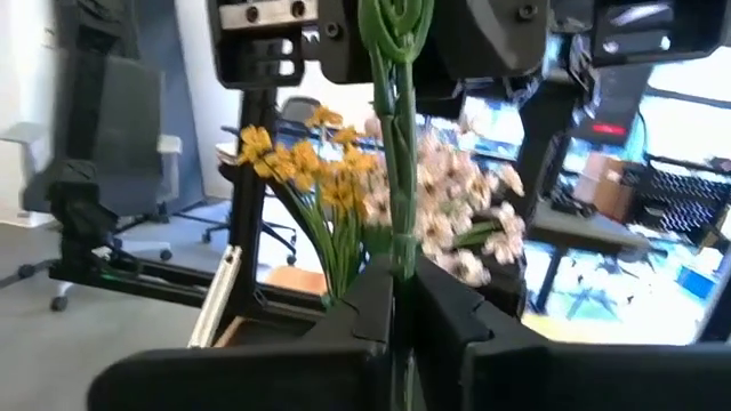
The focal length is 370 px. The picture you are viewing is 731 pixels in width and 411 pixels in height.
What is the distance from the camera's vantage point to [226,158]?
8.120ft

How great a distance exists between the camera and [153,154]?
2007 millimetres

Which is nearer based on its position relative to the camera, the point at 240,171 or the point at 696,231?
the point at 240,171

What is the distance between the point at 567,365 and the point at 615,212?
7.756ft

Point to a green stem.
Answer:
(398,217)

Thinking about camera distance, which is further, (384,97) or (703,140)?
(703,140)

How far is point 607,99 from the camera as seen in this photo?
861 millimetres

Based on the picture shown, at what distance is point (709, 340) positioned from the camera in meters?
1.886

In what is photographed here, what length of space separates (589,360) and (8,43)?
2.893 meters

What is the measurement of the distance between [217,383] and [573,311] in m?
3.135

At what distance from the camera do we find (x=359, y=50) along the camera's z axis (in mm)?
105

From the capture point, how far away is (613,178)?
6.503 feet

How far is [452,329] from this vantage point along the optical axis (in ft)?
0.211

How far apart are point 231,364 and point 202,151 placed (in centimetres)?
336.1

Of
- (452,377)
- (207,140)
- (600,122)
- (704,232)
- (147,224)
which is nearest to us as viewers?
(452,377)

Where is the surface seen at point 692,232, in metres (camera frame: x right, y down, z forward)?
(1.658, 0.141, 1.906)

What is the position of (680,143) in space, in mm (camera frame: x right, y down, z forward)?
(2699, -543, 3228)

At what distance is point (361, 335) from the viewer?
62 millimetres
